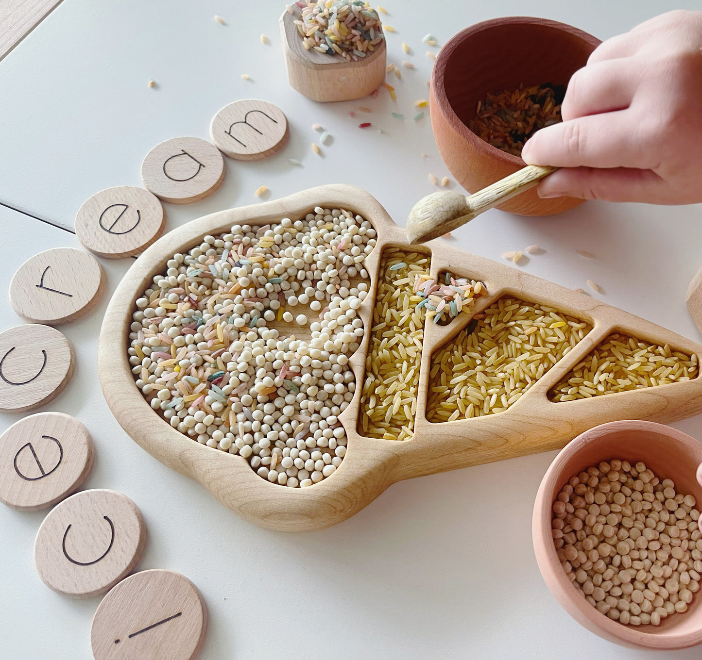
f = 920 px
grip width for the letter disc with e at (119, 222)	0.045 m
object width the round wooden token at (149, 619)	0.048 m
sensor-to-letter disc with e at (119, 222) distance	0.465 m
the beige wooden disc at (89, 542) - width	0.051 m
